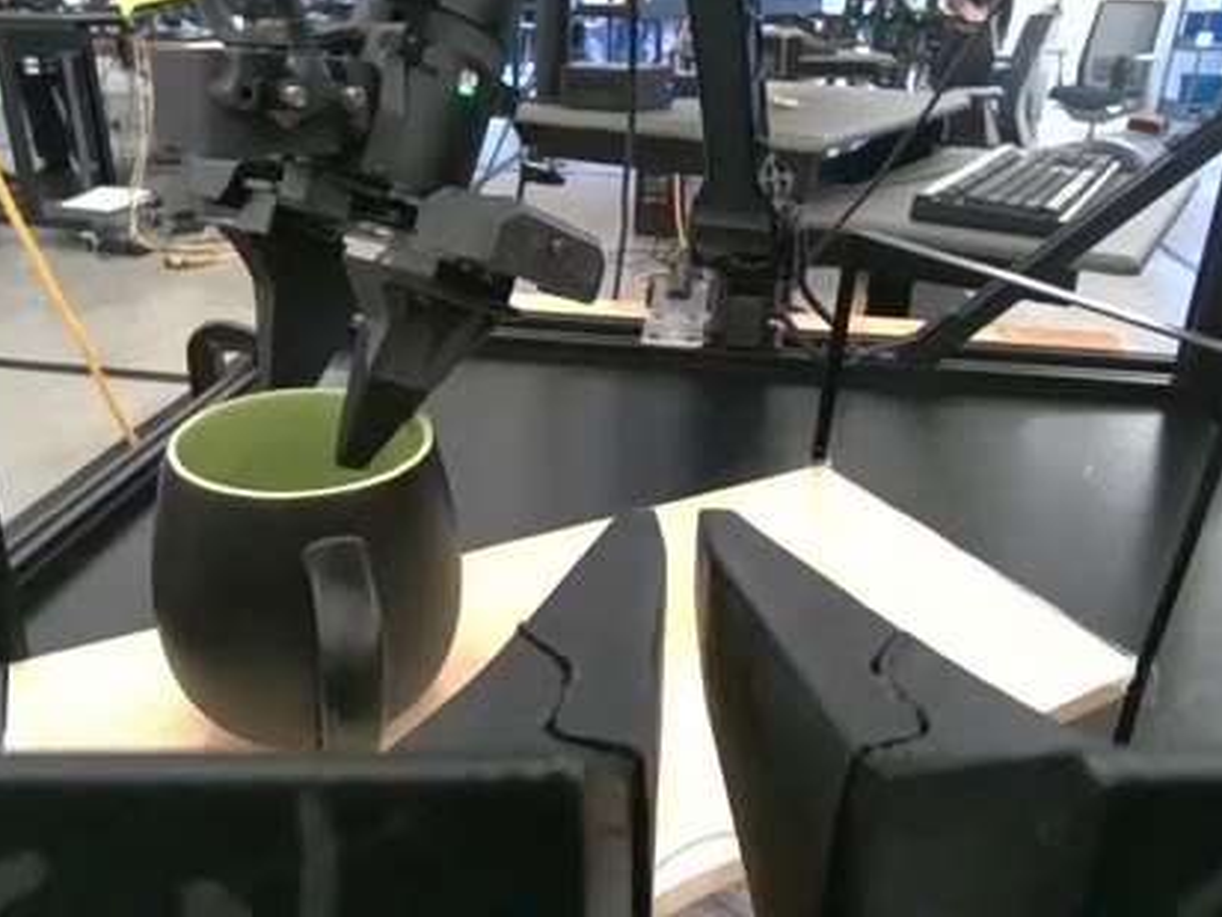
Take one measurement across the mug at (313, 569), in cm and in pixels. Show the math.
Real size ~ 9.9 cm
Endpoints: (152, 569), (461, 569)
Size in pixels = 461 - 152 = 309 px
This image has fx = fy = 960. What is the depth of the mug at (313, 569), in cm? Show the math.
Depth = focal length * real size / size in pixels = 960 * 9.9 / 309 = 30.8 cm
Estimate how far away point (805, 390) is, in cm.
75.1
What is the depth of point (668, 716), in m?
0.358
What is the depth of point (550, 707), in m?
0.063
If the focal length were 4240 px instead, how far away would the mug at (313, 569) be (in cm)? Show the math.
Depth = focal length * real size / size in pixels = 4240 * 9.9 / 309 = 135.8 cm
